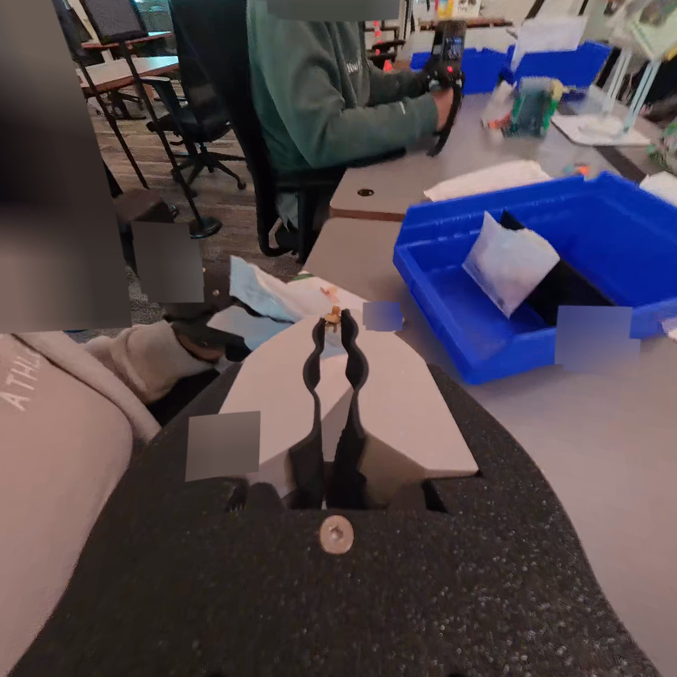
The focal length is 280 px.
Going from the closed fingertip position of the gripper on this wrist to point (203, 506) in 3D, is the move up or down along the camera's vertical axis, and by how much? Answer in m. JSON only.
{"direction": "down", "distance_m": 0.044}

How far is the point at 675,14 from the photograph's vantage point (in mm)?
513

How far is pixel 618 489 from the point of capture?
9.55 inches

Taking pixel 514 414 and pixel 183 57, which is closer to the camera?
pixel 514 414

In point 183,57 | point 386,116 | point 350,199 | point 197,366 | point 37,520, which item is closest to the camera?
point 37,520

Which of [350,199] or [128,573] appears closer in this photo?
[128,573]

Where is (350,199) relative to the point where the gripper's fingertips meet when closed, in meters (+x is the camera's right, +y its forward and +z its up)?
(0.026, 0.422, 0.267)

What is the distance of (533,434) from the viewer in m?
0.274

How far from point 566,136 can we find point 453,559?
1049mm

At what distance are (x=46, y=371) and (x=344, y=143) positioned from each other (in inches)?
25.48

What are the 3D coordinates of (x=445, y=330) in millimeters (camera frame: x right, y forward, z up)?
(113, 299, 8)

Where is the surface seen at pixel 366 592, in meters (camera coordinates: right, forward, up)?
(0.004, 0.043, -0.038)

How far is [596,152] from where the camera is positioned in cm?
65.9

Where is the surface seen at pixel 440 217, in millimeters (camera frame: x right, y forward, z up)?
(131, 365, 155)

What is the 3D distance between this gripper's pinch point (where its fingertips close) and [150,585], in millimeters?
114

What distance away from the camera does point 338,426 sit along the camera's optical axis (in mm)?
288

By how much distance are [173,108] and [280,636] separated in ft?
8.812

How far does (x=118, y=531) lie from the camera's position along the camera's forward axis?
5.3cm

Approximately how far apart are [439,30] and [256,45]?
42.8 centimetres

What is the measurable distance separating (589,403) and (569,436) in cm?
5.0

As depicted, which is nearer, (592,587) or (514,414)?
(592,587)

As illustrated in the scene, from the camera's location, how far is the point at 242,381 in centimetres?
8.7

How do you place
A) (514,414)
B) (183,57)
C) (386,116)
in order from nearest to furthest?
(514,414), (386,116), (183,57)

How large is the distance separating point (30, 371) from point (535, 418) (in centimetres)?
42.8

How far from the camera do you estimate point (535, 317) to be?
0.361 m

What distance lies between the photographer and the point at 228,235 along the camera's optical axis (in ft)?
6.135

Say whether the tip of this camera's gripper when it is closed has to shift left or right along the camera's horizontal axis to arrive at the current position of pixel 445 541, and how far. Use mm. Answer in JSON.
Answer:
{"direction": "right", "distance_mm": 20}
